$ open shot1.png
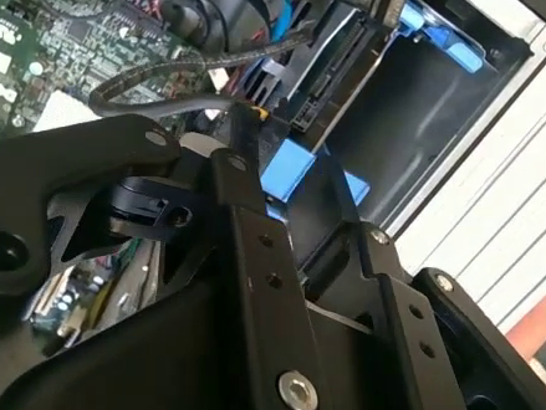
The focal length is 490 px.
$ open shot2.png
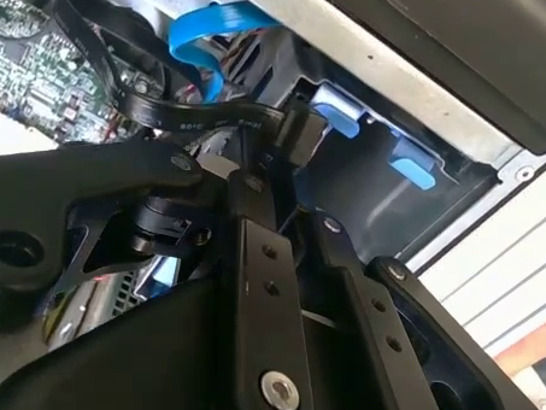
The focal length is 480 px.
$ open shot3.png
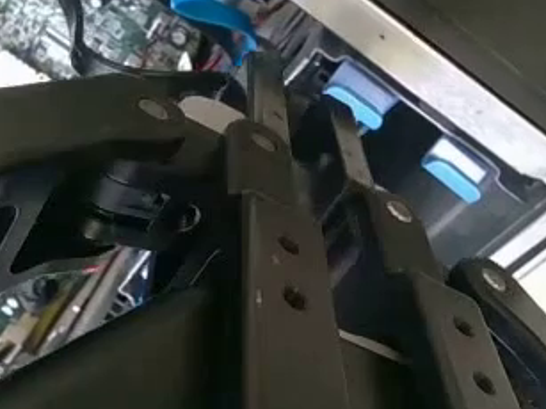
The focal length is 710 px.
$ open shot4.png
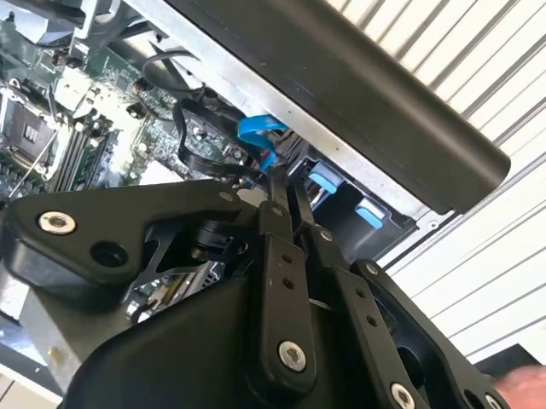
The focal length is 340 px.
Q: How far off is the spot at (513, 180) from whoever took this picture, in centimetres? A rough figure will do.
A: ~31 centimetres
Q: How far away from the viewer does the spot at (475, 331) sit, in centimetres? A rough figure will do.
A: ~40 centimetres
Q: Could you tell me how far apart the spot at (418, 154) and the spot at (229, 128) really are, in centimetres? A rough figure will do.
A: ~21 centimetres
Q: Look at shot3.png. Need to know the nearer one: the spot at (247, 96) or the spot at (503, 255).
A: The spot at (247, 96)
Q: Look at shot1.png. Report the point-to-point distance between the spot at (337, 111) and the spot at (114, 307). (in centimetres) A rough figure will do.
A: ~23 centimetres
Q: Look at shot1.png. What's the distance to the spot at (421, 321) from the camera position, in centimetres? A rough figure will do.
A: ~9 centimetres
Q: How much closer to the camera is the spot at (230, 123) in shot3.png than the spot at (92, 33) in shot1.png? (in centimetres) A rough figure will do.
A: 18 centimetres
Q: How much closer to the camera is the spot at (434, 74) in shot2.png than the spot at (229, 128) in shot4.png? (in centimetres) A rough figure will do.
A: 20 centimetres
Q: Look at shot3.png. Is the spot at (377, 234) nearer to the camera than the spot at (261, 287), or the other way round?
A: The spot at (261, 287)
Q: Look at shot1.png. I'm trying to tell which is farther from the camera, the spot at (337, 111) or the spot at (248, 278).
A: The spot at (337, 111)
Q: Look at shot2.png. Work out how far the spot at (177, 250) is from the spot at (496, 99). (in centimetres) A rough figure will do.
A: ~9 centimetres
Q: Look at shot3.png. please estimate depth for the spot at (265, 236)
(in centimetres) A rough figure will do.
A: ~9 centimetres
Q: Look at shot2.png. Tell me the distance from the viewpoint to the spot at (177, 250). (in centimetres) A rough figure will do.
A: ~11 centimetres
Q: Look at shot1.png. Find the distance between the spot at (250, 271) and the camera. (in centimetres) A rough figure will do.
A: ~8 centimetres
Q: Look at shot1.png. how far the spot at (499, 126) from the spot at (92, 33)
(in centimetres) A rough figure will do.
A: ~31 centimetres
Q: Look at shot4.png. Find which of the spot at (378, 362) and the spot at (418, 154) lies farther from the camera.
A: The spot at (418, 154)
